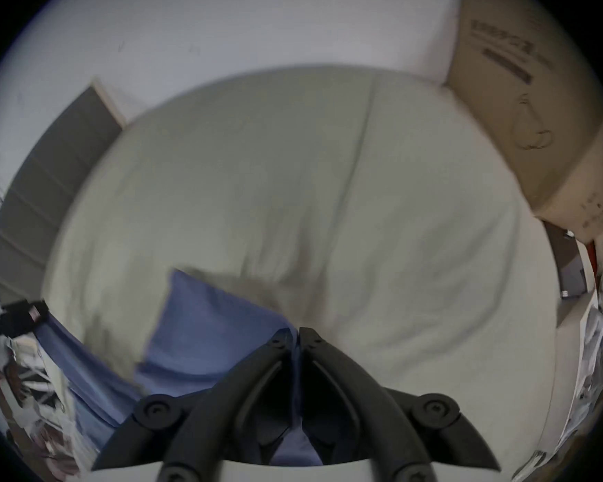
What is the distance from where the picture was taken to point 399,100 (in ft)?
1.110

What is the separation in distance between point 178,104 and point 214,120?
382 millimetres

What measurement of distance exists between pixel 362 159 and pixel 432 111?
0.937 ft

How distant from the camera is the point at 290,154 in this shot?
27.3 cm

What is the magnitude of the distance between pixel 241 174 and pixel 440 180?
0.289 meters

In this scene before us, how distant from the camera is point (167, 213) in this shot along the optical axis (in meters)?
0.259

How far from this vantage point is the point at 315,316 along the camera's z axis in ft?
0.576

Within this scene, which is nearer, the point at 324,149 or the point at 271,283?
the point at 271,283

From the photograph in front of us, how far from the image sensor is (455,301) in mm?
161

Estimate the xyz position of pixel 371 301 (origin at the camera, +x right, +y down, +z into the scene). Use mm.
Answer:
(68, 57, 175)

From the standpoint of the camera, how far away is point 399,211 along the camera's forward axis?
213mm

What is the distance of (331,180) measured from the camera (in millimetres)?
242

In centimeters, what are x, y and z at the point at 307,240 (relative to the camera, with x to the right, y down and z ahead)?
(0.6, -0.1, 21.0)

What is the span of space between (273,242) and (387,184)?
16.1 centimetres

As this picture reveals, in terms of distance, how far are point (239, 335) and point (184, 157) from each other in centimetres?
34.3

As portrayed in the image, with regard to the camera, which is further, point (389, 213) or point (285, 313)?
point (389, 213)

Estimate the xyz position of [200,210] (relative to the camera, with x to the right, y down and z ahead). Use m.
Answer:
(-0.142, -0.044, 0.249)

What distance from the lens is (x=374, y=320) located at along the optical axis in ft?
0.550

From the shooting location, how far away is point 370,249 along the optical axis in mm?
198

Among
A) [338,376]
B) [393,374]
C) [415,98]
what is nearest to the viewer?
[338,376]

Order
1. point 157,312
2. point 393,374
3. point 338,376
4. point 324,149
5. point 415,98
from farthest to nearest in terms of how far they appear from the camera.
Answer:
point 415,98 > point 324,149 > point 157,312 > point 393,374 > point 338,376

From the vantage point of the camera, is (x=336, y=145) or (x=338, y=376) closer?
(x=338, y=376)

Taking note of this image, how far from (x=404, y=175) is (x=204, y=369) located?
13.35 inches
